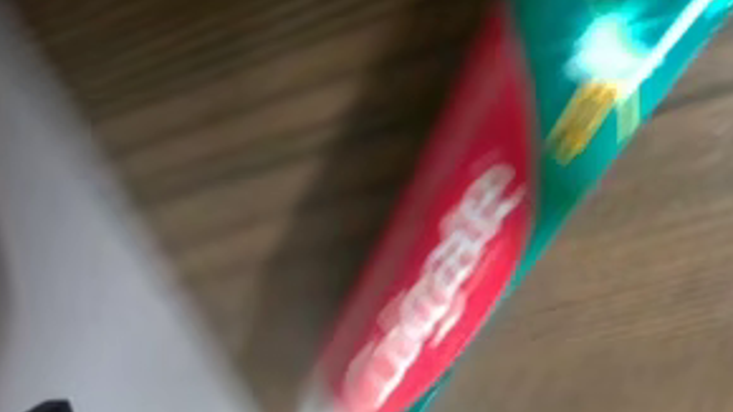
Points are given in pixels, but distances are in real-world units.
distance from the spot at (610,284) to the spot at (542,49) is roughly 5.6cm
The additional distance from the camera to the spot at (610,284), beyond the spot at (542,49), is 3.9cm.
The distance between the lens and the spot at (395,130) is 13.2cm.
